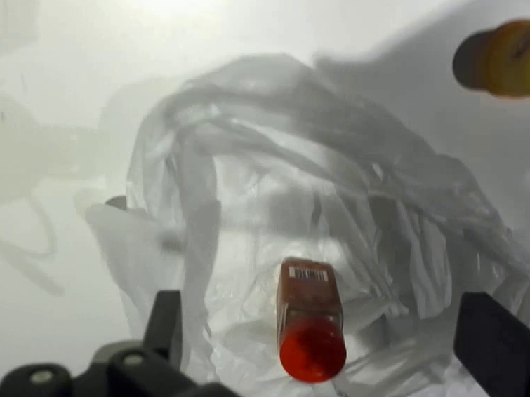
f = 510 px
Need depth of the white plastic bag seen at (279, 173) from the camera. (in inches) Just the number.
15.8
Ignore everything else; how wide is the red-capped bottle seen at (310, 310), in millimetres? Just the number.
46
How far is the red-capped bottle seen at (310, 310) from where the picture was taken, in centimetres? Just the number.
36.7
